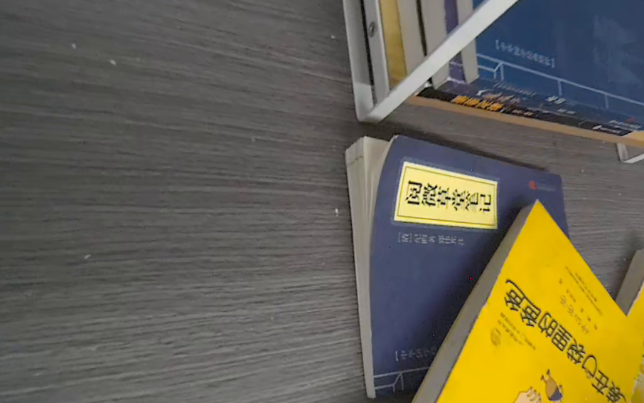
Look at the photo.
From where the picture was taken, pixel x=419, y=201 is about 25.9 cm away.
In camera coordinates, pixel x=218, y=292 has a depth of 22.9 cm.
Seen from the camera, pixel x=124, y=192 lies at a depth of 22.6 cm.
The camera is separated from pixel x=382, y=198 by 24.8 cm.
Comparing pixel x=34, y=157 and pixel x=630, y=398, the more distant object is pixel x=630, y=398.
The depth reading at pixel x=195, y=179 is 24.0 cm.
